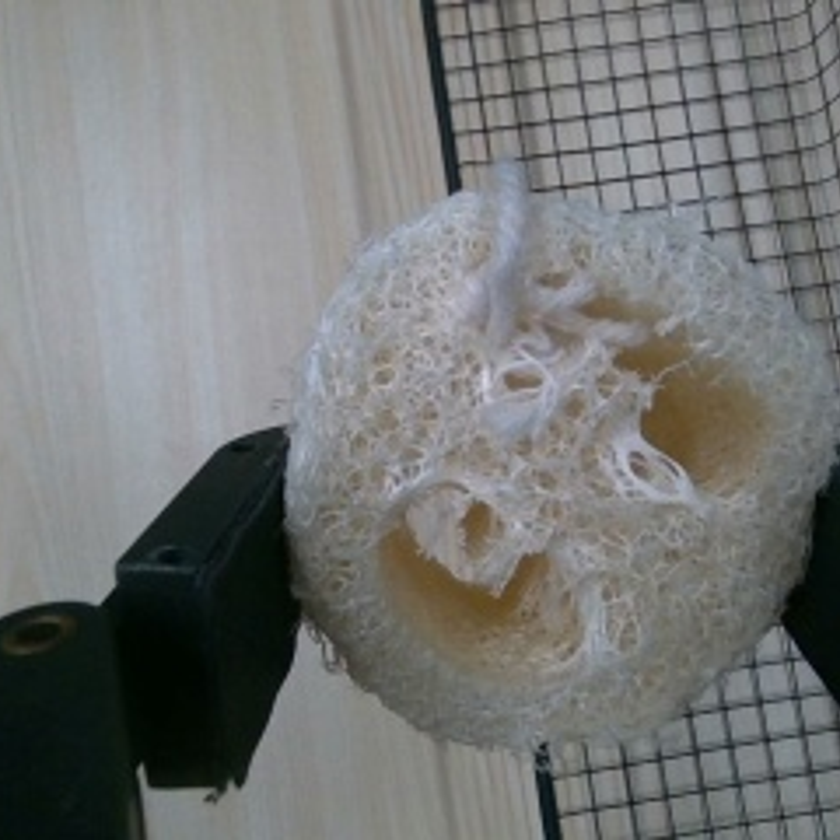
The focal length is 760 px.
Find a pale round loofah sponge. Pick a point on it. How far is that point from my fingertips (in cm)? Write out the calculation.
Where the fingertips would meet: pixel (524, 464), depth ≈ 11.2 cm
Pale round loofah sponge: pixel (565, 428), depth ≈ 6.9 cm
Ahead = object depth - fingertip depth = 6.9 - 11.2 = -4.3 cm
Right of the fingertips ≈ 0.0 cm
Down from the fingertips ≈ -0.6 cm
Total distance = sqrt(ahead^2 + right^2 + down^2) = sqrt((-4.3)^2 + 0.0^2 + (-0.6)^2) = 4.3 cm
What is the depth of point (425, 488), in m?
0.068
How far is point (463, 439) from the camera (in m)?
0.068
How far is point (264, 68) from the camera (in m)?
0.289
